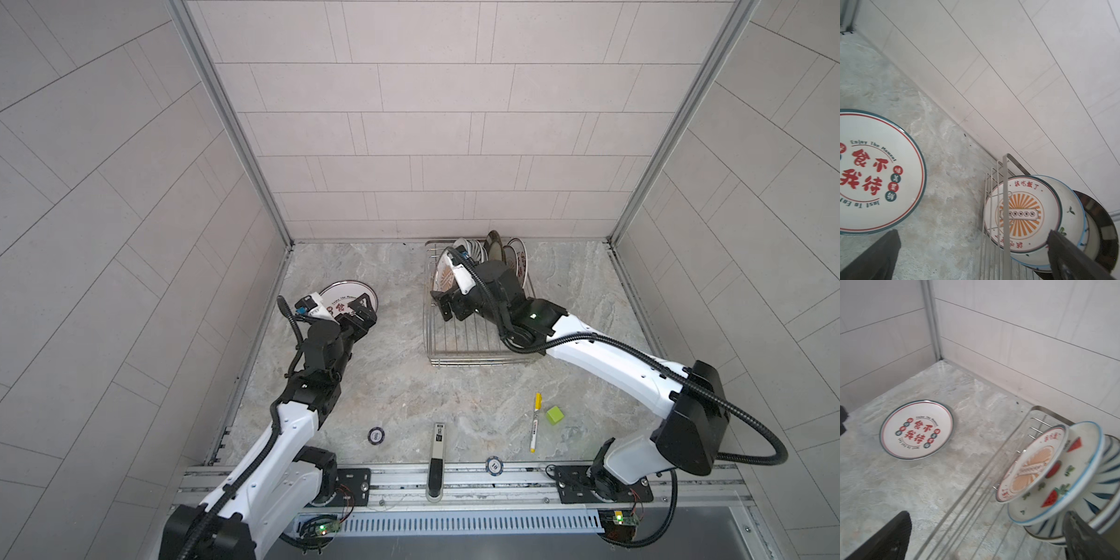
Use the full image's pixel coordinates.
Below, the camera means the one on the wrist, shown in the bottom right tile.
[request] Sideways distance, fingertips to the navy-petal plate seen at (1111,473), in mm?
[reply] Around 165mm to the right.
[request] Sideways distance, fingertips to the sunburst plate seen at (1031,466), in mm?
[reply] Around 97mm to the right.
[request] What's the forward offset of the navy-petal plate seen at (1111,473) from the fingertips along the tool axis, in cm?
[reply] Roughly 9.1cm.
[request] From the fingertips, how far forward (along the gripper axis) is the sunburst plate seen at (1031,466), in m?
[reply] 0.178m from the fingertips.
